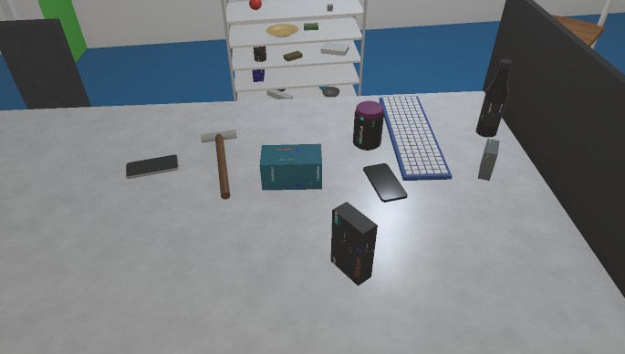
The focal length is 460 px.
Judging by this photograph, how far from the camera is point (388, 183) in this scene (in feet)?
4.082

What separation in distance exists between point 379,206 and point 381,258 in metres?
0.174

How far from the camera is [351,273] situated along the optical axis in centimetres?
98.9

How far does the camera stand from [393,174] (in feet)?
4.180

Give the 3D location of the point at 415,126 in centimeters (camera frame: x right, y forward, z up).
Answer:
(31.7, 144.4, 15.6)

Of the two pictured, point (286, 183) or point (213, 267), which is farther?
point (286, 183)

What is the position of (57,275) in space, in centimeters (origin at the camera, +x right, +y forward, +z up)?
(-58.2, 101.0, -22.6)

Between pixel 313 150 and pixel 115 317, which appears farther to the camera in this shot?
pixel 313 150

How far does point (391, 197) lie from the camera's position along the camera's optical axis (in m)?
1.201

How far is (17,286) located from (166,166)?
1.601 ft

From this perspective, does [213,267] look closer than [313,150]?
Yes

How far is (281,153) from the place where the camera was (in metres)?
1.222

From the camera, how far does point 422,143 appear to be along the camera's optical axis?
137.7cm

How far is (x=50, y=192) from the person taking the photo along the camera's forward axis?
1235mm

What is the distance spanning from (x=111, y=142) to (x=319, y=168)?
2.286 feet

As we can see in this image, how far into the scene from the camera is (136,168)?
1.305 meters

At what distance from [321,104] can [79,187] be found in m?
0.810
